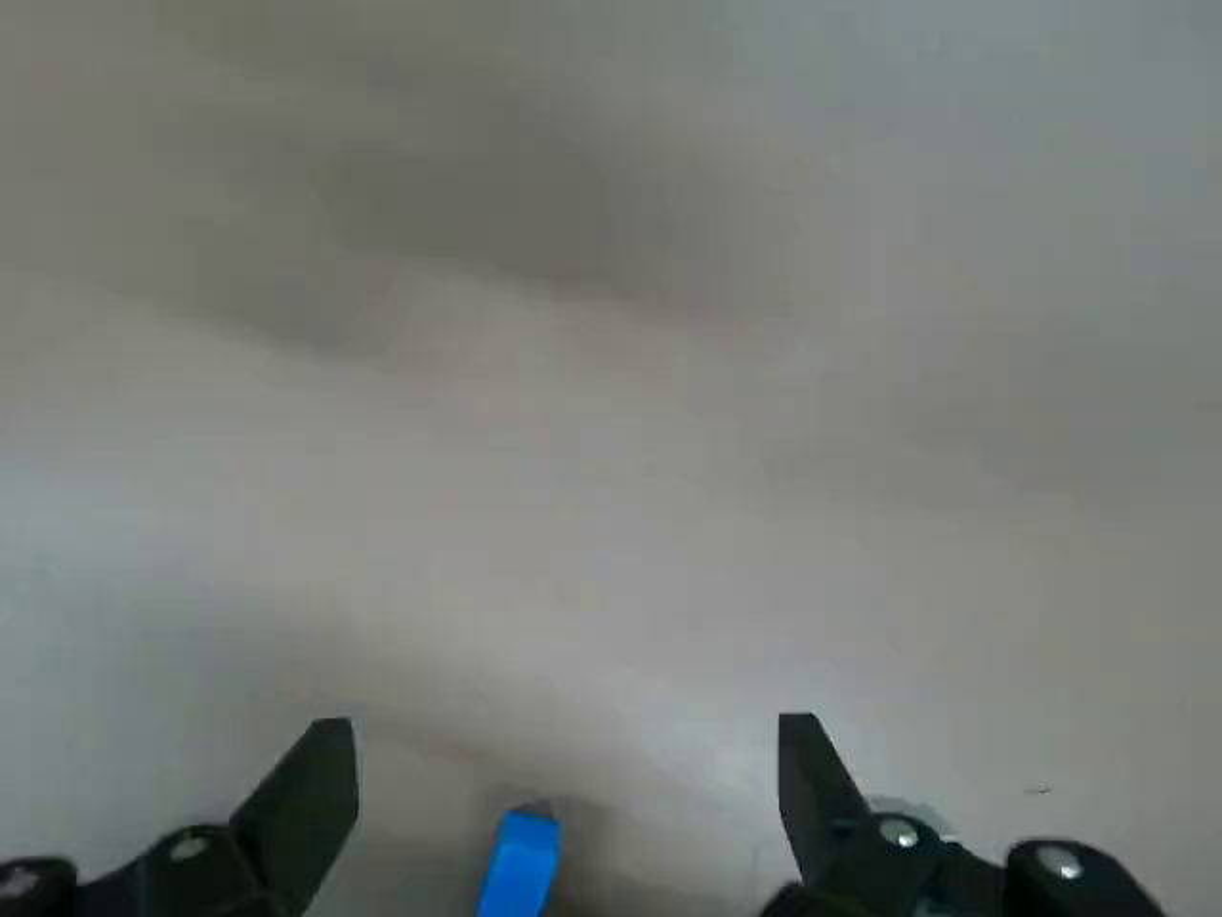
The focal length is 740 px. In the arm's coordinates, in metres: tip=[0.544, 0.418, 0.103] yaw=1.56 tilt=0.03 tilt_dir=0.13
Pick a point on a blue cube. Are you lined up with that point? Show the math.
Blue cube: at (520, 860)
Where the gripper would land: (588, 580)
Error right in the picture ≈ -0.022 m
Error up in the picture ≈ -0.087 m
Picture right, in the arm's axes = (cos(yaw), sin(yaw)) = (cos(1.56), sin(1.56)) = (0.011, 1.000)
Picture up, in the arm's axes = (-sin(yaw), cos(yaw)) = (-1.000, 0.011)
Move = error right × picture right + error up × picture up = -0.022 × (0.011, 1.000) + (-0.087) × (-1.000, 0.011) = (0.087, -0.023) m
Goal = tip + move = (0.544, 0.418) + (0.087, -0.023) = (0.631, 0.395) m
Distance to move = √(0.087² + (-0.023)²) = 0.090 m
Lined up (within 0.02 m)? 0.090 ≥ 0.02, so no
